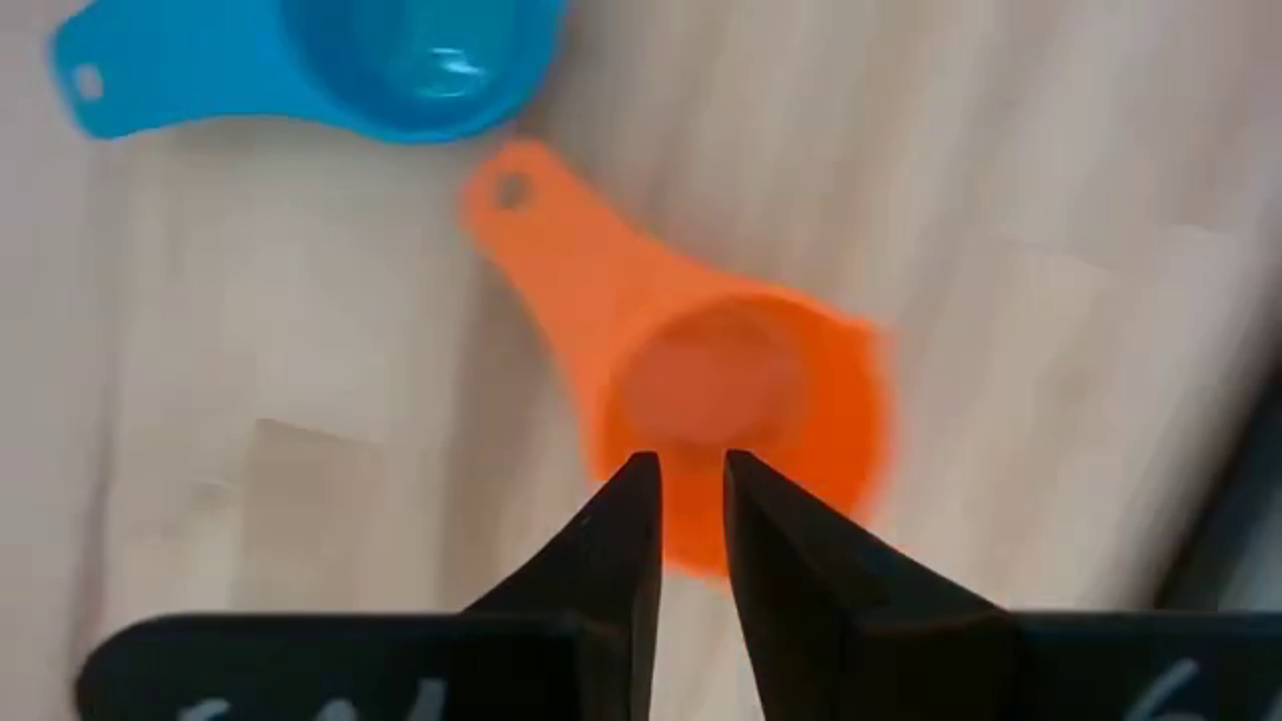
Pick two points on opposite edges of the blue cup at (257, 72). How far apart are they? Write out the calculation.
Real size ≈ 12.7 cm
Opposite edges: (57, 72), (545, 72)
Size in pixels = 545 - 57 = 488 px
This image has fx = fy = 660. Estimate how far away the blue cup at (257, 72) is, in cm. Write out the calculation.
Depth = focal length × real size / size in pixels = 660 × 12.7 / 488 = 17.2 cm
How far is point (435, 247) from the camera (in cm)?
21.2
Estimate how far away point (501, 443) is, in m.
0.229
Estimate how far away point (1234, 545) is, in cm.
24.0
